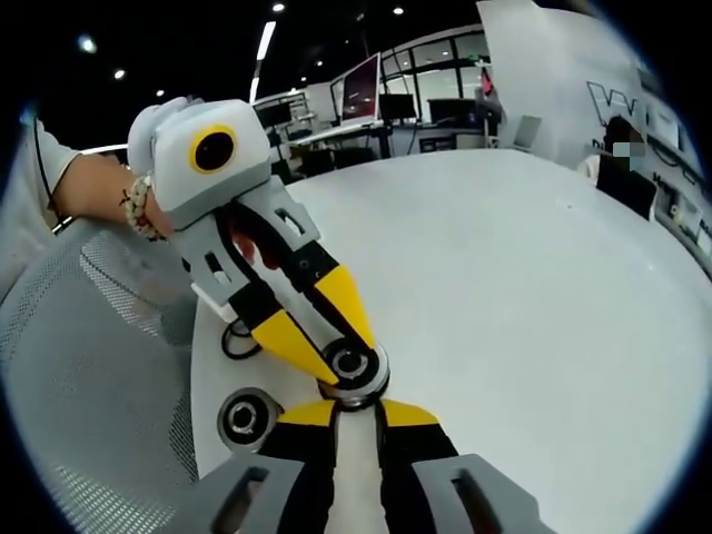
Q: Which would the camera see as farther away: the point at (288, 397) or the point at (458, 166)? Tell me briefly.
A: the point at (458, 166)
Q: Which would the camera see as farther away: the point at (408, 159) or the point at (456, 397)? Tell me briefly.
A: the point at (408, 159)
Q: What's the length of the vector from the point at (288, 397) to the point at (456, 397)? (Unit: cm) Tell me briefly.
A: About 10.2 centimeters, straight-line.
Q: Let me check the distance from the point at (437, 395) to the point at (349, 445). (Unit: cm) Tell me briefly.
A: Just about 5.7 centimeters.
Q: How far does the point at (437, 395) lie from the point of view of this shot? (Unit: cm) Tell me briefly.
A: 12.0 centimeters from the camera.
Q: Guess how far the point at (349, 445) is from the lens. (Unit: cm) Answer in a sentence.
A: That's 10.5 centimeters.
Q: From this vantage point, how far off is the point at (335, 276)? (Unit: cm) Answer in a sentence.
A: I'd say 13.1 centimeters.
